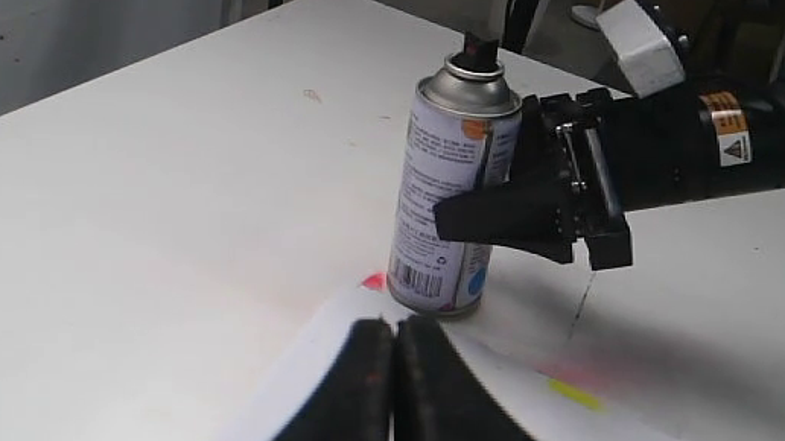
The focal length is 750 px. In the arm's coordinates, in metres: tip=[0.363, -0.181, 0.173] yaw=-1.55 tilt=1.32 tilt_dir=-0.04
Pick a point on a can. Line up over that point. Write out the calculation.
Can: at (431, 166)
Where the gripper would land: below the picture
Offset right in the picture ~ 0.049 m
Offset up in the picture ~ 0.254 m
Picture right, in the arm's axes = (cos(yaw), sin(yaw)) = (cos(-1.55), sin(-1.55)) = (0.021, -1.000)
Picture up, in the arm's axes = (-sin(yaw), cos(yaw)) = (1.000, 0.021)
Move = offset right * picture right + offset up * picture up = 0.049 * (0.021, -1.000) + 0.254 * (1.000, 0.021) = (0.255, -0.044) m
New position = tip + move = (0.363, -0.181) + (0.255, -0.044) = (0.618, -0.225) m
Length of the move = sqrt(0.255**2 + (-0.044)**2) = 0.259 m
Lined up before moving (within 0.02 m)? 0.259 >= 0.02, so no
